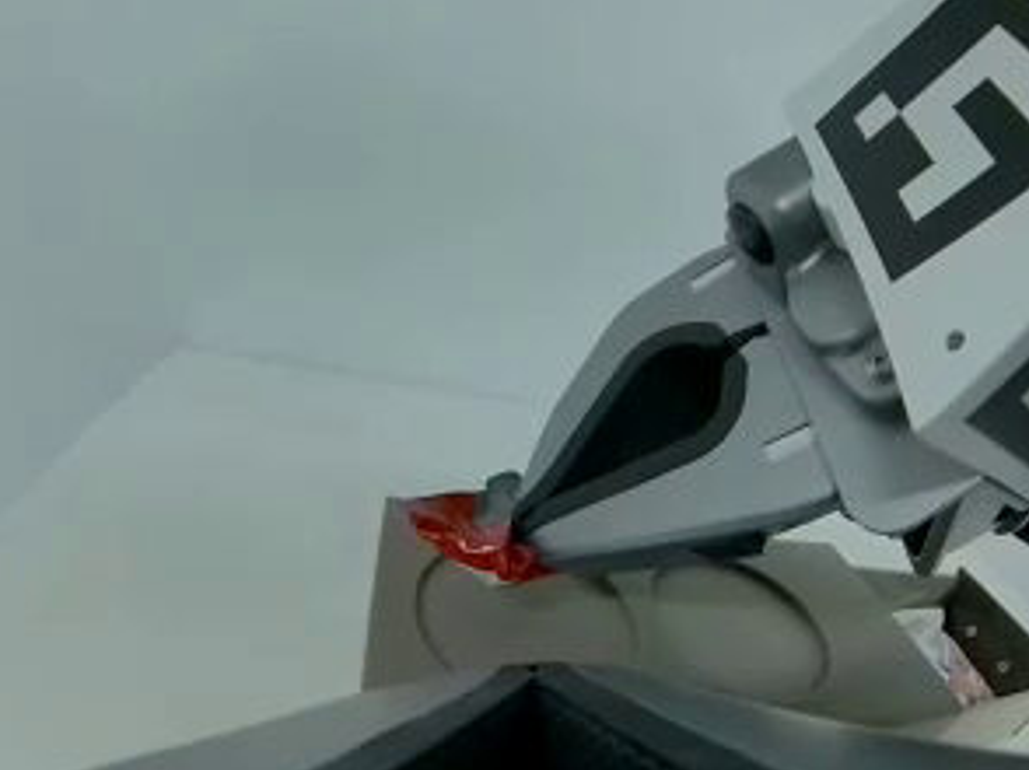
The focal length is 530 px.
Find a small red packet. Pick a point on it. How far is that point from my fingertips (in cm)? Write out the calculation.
Where the fingertips would meet: at (564, 653), depth ≈ 11.0 cm
Small red packet: at (484, 547), depth ≈ 15.7 cm
Ahead = object depth − fingertip depth = 15.7 − 11.0 = 4.7 cm
Right of the fingertips ≈ -2.1 cm
Down from the fingertips ≈ -1.2 cm
Distance = √(ahead² + right² + down²) = √(4.7² + (-2.1)² + (-1.2)²) = 5.3 cm
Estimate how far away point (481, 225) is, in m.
0.422
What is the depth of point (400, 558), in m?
0.186
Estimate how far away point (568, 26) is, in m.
0.358
